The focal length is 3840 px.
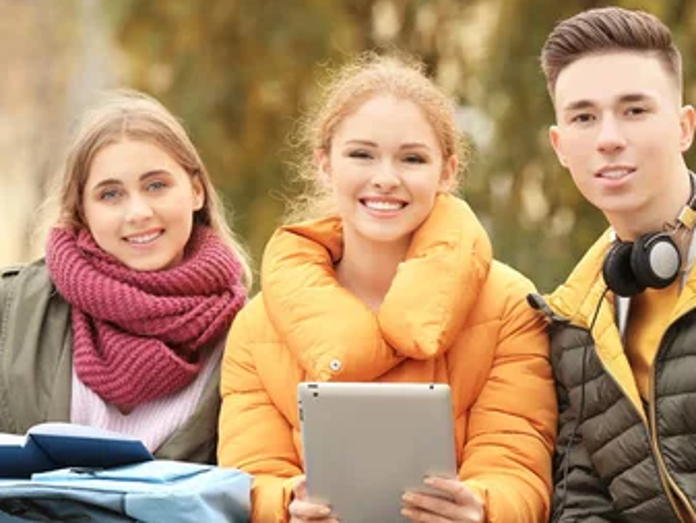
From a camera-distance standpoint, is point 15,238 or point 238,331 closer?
point 238,331

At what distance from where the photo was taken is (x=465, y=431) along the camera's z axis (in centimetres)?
762

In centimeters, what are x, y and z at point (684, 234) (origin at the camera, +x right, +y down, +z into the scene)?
(63, -5, 722)

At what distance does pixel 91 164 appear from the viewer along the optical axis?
8205 mm

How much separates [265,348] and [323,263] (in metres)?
0.25

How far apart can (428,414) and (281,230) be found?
1.23m

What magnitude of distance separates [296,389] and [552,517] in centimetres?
58

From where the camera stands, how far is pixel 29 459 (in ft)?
23.6

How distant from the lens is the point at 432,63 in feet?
54.4

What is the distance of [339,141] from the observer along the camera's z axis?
7739 millimetres

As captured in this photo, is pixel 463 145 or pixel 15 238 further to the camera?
pixel 15 238

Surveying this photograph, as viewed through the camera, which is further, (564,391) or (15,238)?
(15,238)

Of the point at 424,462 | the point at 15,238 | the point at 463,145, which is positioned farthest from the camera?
the point at 15,238

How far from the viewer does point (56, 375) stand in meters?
8.02

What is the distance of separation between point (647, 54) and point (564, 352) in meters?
0.60

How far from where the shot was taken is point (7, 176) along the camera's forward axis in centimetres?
4550

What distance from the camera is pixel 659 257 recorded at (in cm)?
701

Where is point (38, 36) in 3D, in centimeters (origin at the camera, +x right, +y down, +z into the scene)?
(-302, -219, 3755)

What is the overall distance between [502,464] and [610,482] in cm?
28

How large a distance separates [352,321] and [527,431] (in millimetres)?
404

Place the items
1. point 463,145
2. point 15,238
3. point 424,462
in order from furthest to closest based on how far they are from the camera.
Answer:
1. point 15,238
2. point 463,145
3. point 424,462

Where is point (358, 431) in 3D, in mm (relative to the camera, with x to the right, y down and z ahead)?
(18, 298, 6752)

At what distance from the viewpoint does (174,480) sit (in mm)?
7128
